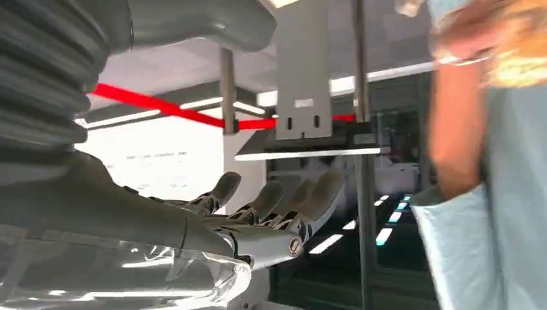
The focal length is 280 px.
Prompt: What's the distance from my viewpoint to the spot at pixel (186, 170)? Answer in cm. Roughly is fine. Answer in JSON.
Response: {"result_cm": 345}

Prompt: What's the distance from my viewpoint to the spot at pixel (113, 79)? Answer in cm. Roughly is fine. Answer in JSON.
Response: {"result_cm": 307}

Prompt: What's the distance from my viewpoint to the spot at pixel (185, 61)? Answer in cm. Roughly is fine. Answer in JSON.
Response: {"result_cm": 268}

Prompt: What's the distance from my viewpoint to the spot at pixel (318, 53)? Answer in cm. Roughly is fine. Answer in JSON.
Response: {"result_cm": 106}

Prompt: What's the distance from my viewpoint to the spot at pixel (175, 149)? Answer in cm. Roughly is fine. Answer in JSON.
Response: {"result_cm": 354}

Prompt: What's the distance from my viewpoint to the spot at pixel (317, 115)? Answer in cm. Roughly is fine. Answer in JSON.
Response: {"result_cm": 103}

